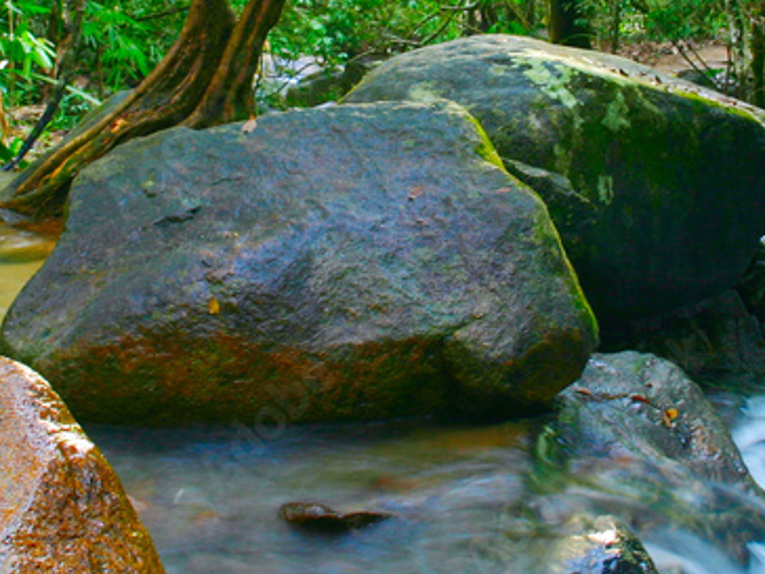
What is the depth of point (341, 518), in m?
2.732
